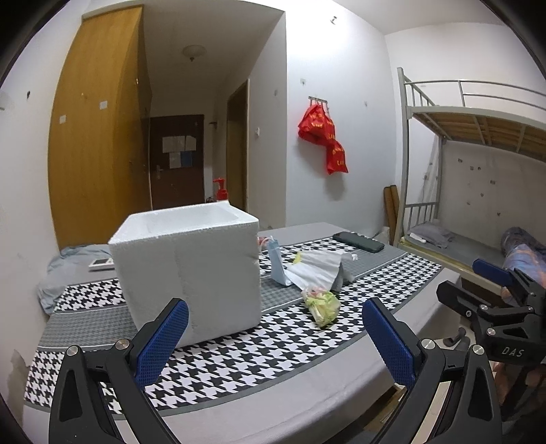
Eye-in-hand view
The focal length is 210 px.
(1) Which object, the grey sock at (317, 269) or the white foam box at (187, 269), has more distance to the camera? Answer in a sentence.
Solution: Of the grey sock at (317, 269) and the white foam box at (187, 269), the one sitting further away is the grey sock.
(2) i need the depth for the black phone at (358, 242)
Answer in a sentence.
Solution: From the viewpoint of this photo, the black phone at (358, 242) is 60.7 cm away.
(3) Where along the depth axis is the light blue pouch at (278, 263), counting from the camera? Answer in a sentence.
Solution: From the lens, the light blue pouch at (278, 263) is about 39.7 cm away.
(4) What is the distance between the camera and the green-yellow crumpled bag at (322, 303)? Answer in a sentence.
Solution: The depth of the green-yellow crumpled bag at (322, 303) is 30.2 cm.
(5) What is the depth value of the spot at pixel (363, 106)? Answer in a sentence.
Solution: The scene depth at the spot at pixel (363, 106) is 171.7 cm.
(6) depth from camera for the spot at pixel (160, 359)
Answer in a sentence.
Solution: The camera is separated from the spot at pixel (160, 359) by 7.1 cm.
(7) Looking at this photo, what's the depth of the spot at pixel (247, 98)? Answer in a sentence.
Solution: Measured from the camera, the spot at pixel (247, 98) is 194.5 cm away.
